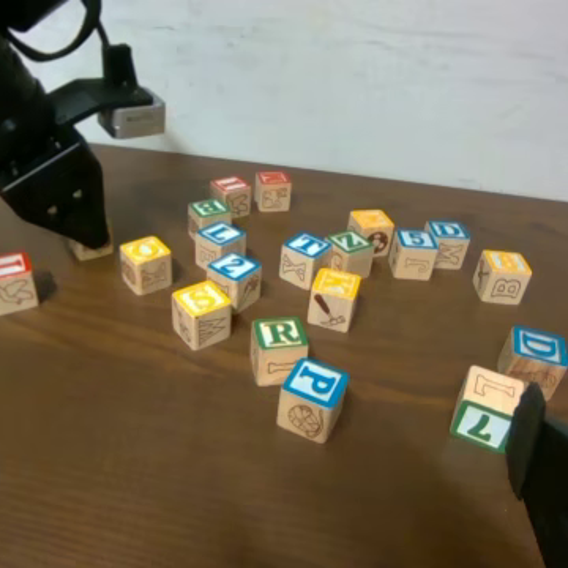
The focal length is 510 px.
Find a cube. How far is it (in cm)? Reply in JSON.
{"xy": [310, 404], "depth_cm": 27.2}
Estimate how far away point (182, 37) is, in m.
0.551
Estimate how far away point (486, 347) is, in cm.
35.9
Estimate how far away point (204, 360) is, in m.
0.334
